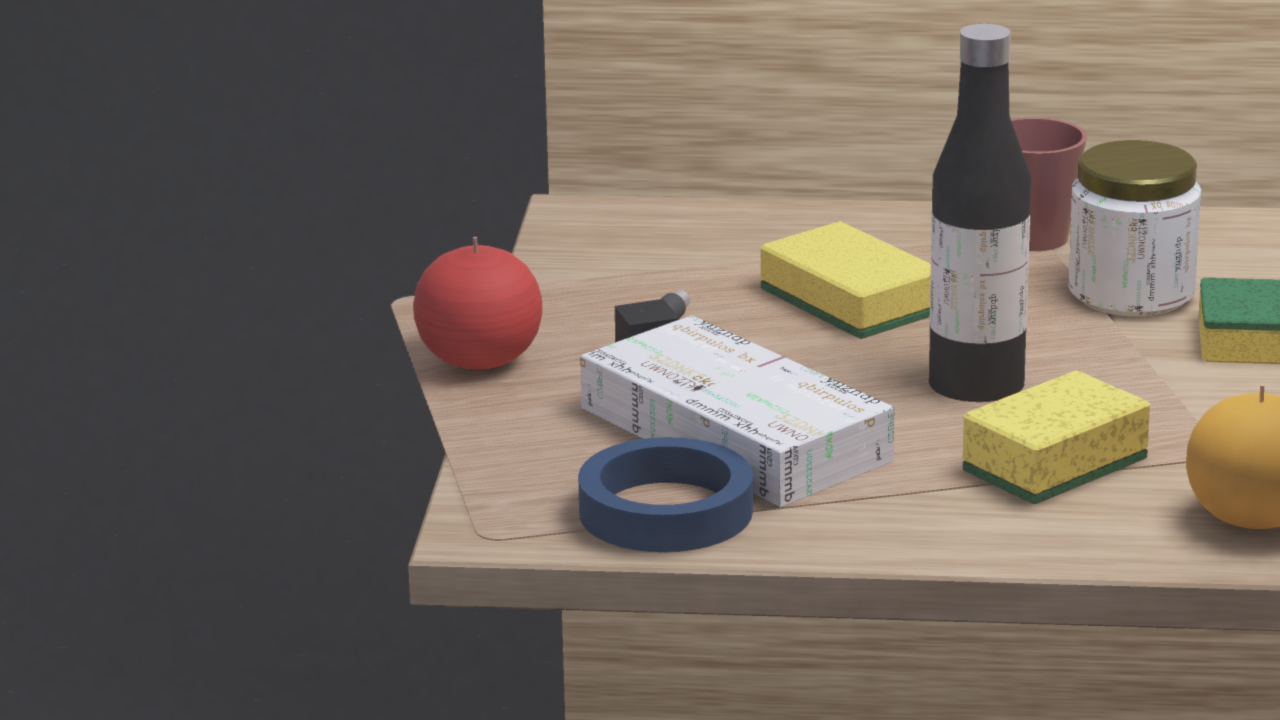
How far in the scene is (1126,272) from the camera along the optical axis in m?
2.227

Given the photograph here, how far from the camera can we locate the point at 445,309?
2.147 metres

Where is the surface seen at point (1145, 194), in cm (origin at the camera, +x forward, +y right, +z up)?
(220.7, 32.4, 10.6)

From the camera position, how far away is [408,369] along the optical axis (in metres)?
4.094

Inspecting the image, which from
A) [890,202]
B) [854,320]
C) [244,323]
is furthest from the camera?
[244,323]

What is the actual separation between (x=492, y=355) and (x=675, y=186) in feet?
1.697

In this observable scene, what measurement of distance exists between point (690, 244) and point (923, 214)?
171 mm

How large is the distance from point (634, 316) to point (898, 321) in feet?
0.590

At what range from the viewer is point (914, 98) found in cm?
259.6

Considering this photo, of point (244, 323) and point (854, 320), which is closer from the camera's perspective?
point (854, 320)

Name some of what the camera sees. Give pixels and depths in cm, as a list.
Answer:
- bottle [980, 234]: 208.4 cm

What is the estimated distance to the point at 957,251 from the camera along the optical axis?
209.3 centimetres

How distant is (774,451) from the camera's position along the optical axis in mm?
1992

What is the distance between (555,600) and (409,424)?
2014 mm

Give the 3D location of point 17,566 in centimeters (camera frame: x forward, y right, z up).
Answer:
(365.3, -66.0, -21.9)

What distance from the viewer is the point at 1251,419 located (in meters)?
1.938

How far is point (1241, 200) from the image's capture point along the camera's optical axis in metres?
2.606

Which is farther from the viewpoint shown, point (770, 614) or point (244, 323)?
point (244, 323)
